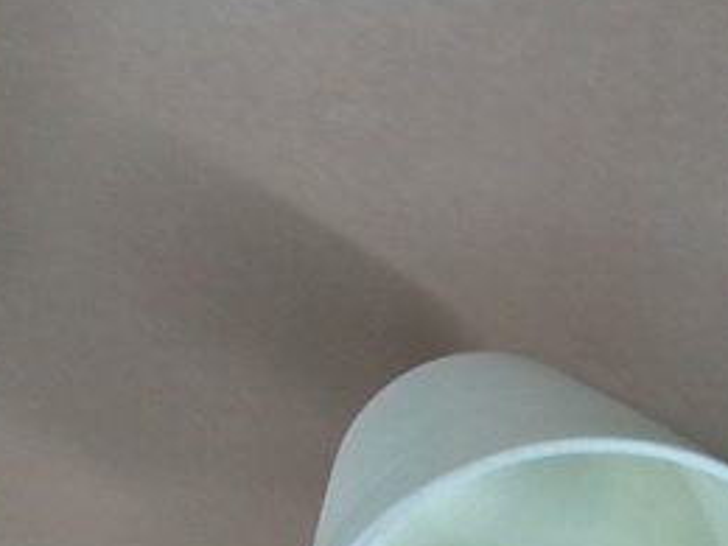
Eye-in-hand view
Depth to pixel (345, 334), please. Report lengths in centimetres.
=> 25.1 cm
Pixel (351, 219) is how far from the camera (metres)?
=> 0.247 m
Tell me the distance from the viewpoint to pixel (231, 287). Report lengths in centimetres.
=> 25.1 cm
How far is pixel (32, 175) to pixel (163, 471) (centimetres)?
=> 7.6 cm
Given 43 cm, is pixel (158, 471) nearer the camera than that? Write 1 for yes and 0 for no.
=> 1
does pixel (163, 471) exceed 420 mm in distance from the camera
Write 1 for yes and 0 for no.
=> 0
